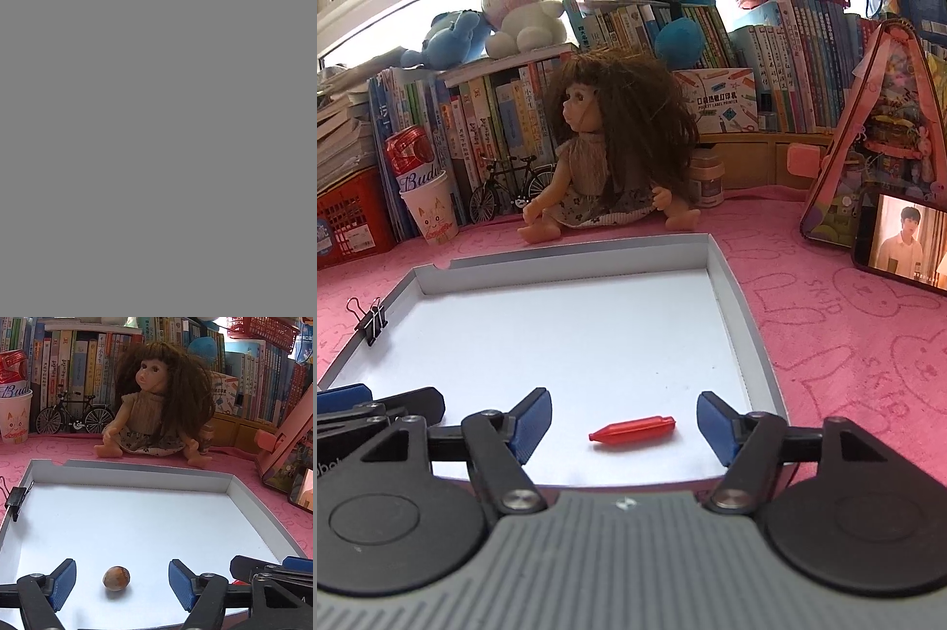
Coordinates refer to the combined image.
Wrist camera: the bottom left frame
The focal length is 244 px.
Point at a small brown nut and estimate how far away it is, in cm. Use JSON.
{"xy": [116, 577], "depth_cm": 18.1}
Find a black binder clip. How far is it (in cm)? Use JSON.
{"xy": [16, 499], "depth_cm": 21.7}
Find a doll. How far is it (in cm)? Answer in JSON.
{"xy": [158, 398], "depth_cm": 40.6}
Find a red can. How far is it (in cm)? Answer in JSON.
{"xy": [10, 370], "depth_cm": 33.9}
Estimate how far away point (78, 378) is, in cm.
46.8
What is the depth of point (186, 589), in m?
0.105
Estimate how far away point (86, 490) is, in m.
0.308
